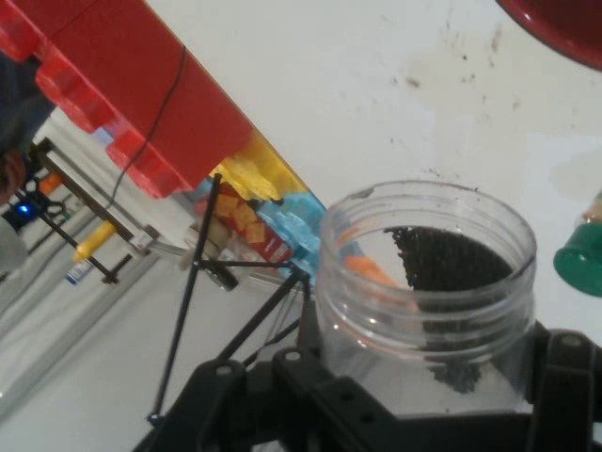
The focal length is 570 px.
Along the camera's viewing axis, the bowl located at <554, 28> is 0.251 m out.
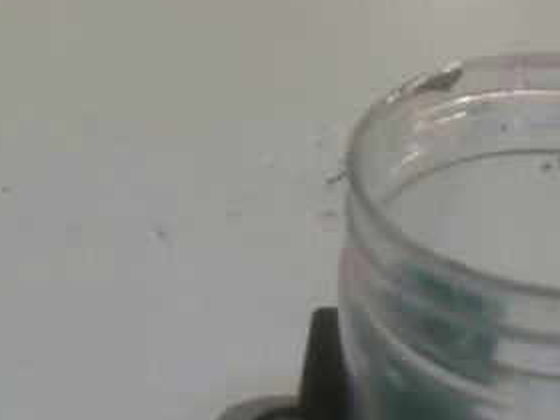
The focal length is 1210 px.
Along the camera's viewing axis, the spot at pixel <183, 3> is 0.627 m out.
